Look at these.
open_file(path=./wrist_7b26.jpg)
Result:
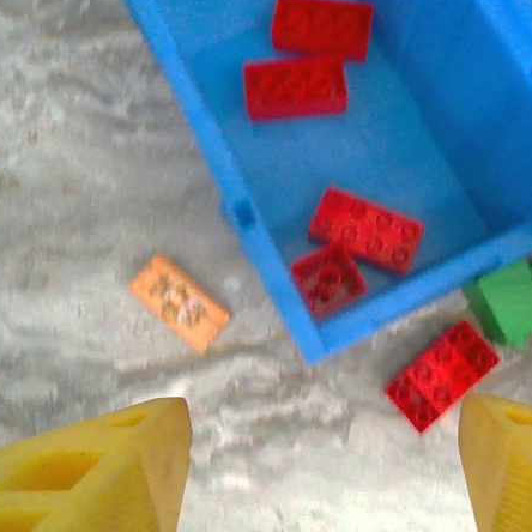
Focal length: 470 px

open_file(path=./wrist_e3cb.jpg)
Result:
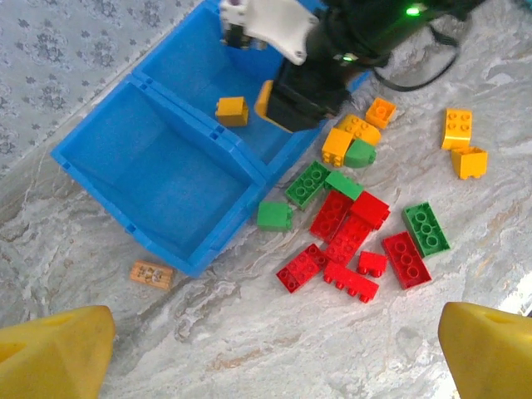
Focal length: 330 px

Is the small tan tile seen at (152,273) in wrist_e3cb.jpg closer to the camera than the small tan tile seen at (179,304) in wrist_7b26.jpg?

nope

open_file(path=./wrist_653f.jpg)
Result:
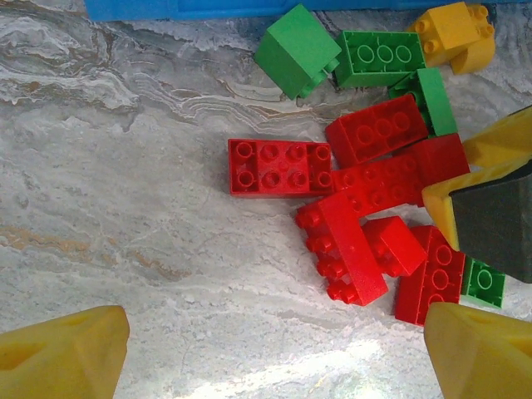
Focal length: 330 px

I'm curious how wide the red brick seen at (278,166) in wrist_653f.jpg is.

1.3 in

